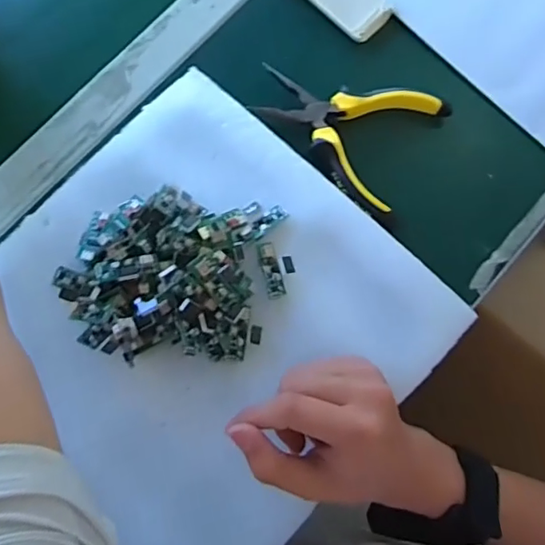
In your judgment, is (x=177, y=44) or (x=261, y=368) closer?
(x=261, y=368)

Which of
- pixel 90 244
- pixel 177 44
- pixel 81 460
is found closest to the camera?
pixel 81 460

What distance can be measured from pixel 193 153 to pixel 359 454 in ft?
0.770

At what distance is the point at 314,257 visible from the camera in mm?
379

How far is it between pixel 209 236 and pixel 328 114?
0.463 ft

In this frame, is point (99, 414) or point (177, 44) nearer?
point (99, 414)

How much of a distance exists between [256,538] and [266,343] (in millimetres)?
123

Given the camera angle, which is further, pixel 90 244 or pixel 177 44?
pixel 177 44

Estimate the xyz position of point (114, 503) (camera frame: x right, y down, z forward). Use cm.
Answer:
(-9.4, 13.8, 32.5)

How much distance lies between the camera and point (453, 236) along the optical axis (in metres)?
0.420

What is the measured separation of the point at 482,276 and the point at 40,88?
427 millimetres

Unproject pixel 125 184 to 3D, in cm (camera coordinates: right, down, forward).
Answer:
(-10.4, -6.3, 38.7)

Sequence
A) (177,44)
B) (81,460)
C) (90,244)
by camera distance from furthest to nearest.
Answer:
(177,44) > (90,244) > (81,460)

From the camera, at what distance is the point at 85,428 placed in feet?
1.088

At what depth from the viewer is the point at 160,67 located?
1.442ft

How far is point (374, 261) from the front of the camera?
1.257ft

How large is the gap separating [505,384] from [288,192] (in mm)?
267

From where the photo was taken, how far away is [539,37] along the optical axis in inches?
17.70

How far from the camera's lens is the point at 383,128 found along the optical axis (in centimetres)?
43.0

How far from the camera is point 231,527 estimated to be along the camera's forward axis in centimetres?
34.3

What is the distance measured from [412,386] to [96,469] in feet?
0.690

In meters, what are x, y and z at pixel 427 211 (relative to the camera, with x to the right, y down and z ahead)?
(0.120, -0.048, 0.423)

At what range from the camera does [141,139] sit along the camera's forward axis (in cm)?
39.8
